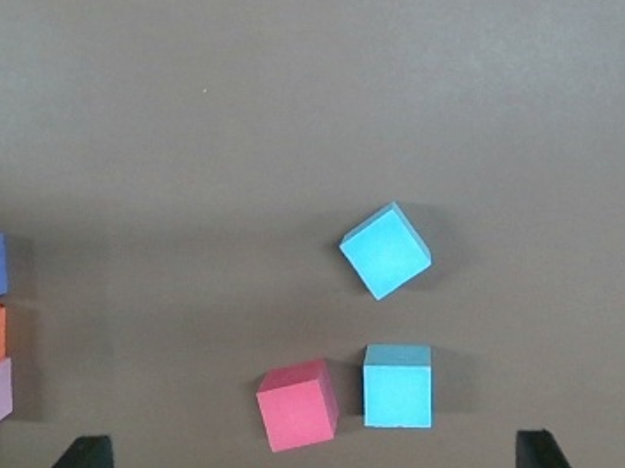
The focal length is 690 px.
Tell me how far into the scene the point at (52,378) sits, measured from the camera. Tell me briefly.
Close to 28.9 inches.
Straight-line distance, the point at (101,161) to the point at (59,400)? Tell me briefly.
About 10.0 inches apart.
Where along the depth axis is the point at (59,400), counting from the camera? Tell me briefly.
29.0 inches.
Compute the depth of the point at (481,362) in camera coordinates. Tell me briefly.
26.3 inches or so.
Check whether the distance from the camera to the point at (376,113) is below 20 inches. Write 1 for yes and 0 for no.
0
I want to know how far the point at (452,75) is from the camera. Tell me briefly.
Estimated at 24.6 inches.
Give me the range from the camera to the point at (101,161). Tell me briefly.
Maybe 27.0 inches.
